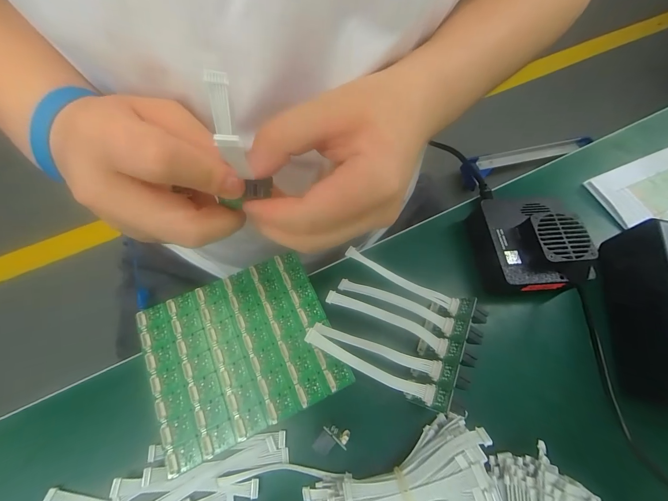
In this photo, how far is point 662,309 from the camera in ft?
0.661

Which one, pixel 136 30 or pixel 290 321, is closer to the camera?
pixel 136 30

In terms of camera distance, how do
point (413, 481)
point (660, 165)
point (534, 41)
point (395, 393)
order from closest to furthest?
1. point (413, 481)
2. point (395, 393)
3. point (534, 41)
4. point (660, 165)

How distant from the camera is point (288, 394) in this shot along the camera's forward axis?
198 millimetres

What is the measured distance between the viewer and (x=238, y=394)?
19.8cm

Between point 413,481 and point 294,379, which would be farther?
point 294,379

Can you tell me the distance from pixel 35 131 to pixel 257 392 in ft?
0.714

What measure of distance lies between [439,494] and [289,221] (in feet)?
0.543

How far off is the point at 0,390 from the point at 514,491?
6.014ft

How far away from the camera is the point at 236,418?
19.1 cm

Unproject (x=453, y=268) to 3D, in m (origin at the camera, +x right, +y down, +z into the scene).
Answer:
(0.110, 0.017, 0.270)

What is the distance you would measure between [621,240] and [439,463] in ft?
0.778

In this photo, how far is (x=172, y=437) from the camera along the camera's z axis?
0.186 metres

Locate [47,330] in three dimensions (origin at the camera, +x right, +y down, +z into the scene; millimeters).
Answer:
(-1388, 389, 1431)

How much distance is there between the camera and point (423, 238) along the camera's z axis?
0.286 meters

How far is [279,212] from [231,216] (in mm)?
37

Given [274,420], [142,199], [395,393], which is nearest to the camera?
[142,199]

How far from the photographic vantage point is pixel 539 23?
236 millimetres

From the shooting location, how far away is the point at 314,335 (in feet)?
0.661

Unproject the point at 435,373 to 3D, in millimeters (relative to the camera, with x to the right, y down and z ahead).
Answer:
(68, 82, 197)

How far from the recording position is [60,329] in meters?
1.475

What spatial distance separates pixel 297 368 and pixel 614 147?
1.317ft

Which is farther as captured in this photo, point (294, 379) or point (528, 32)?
point (528, 32)
